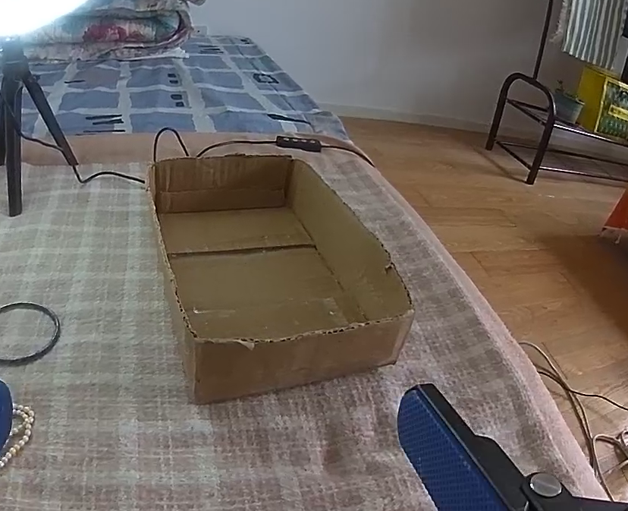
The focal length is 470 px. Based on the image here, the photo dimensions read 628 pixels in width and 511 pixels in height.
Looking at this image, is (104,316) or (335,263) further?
(335,263)

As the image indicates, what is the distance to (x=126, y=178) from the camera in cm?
54.3

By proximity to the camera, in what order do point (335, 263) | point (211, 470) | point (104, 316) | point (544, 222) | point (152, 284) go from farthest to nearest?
point (544, 222), point (335, 263), point (152, 284), point (104, 316), point (211, 470)

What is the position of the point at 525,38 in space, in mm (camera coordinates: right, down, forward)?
(1105, -1025, 1970)

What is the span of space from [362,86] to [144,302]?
1.742 metres

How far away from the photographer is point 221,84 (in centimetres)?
102.6

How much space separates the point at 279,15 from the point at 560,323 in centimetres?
142.3

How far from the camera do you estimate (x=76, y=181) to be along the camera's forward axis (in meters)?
0.517

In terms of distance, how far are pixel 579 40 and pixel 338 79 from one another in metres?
1.100

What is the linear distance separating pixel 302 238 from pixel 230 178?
0.103 meters

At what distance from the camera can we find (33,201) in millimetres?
465

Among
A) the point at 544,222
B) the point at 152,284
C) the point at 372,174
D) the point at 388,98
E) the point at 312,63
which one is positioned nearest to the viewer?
the point at 152,284

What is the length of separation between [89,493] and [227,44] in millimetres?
1478

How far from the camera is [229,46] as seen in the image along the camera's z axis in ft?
4.632

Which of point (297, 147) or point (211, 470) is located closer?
point (211, 470)

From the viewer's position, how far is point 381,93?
194.6 cm

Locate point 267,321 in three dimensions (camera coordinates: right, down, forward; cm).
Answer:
(-3.7, 5.4, 37.7)

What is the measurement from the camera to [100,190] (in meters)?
0.510

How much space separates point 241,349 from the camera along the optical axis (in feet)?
0.914

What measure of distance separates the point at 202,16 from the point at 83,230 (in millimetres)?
1406

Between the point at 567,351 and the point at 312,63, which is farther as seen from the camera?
the point at 312,63

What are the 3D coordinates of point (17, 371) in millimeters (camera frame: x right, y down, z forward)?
(-212, 89, 284)

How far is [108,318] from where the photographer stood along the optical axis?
34.9 centimetres
